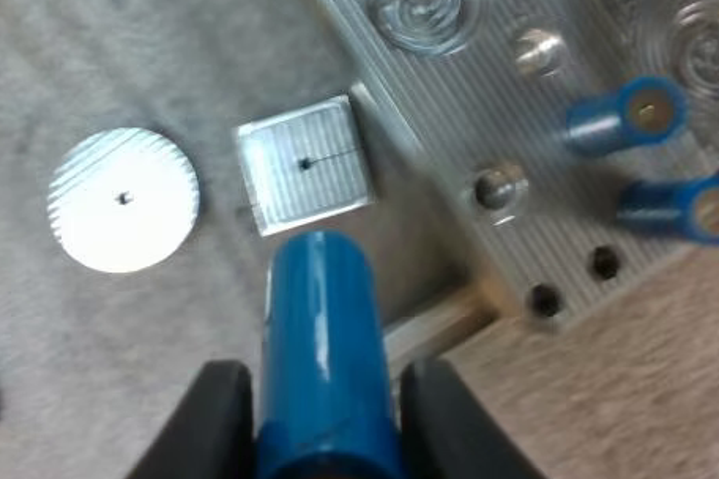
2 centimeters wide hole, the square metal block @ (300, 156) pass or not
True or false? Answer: false
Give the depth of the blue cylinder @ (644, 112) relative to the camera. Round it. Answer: 26 centimeters
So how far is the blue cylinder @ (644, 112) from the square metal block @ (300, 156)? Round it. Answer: 12 centimeters
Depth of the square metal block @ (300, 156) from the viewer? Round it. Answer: 33 centimeters
